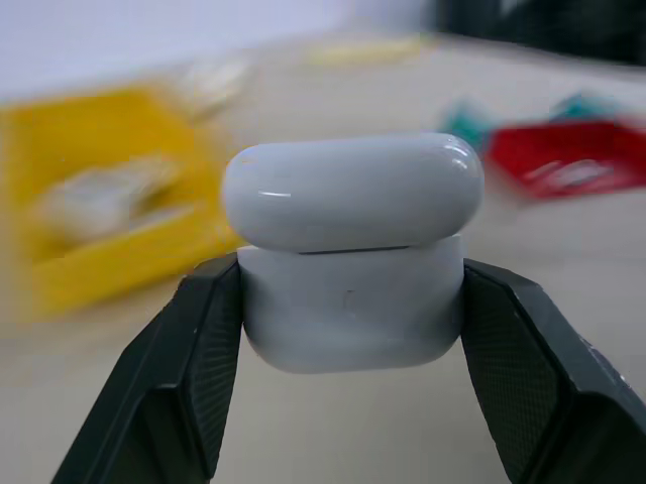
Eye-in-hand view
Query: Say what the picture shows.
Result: The picture shows a shiny white object with rounded ends gripped between two black fingers over a light-coloured surface.
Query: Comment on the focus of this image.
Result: The held object and gripper are fairly sharp, while the background is heavily blurred.
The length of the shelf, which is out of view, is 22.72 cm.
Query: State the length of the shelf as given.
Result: The shelf's length is given as 22.72 cm.
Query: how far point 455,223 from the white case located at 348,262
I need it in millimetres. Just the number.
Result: 23
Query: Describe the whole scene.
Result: A black two-fingered gripper holds a glossy white rounded case above a pale surface. In the blurred background there is a yellow container with whitish items in it on the left, and a red container with teal shapes near it on the right.
